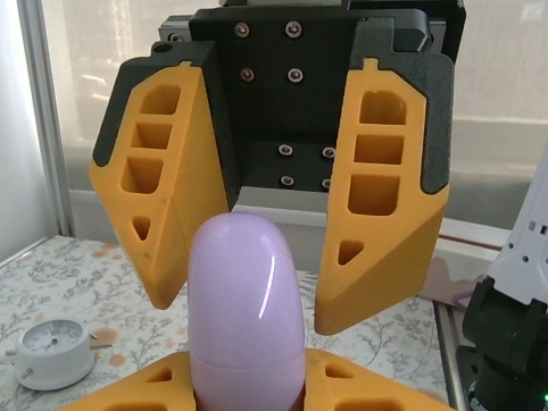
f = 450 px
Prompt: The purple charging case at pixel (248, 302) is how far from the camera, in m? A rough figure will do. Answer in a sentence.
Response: The purple charging case at pixel (248, 302) is at a depth of 0.07 metres.

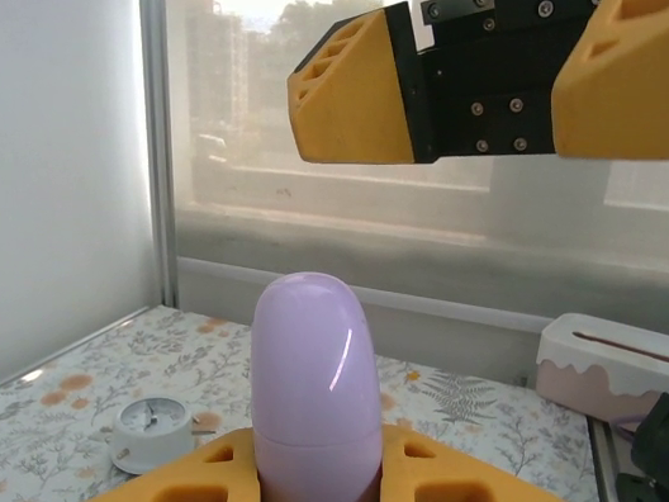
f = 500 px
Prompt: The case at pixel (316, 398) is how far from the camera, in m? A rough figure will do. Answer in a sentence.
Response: The case at pixel (316, 398) is at a depth of 0.07 metres.

